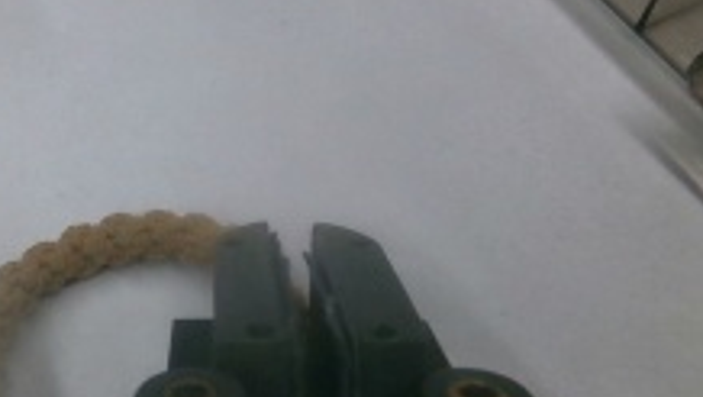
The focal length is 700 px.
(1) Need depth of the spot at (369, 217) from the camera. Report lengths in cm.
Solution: roughly 12.8 centimeters
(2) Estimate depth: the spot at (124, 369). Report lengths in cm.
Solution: roughly 10.9 centimeters
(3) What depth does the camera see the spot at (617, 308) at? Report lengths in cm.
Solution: roughly 12.1 centimeters
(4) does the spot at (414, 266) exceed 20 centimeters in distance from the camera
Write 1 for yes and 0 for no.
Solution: 0
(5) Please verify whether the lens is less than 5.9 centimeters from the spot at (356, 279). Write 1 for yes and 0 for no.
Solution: 0
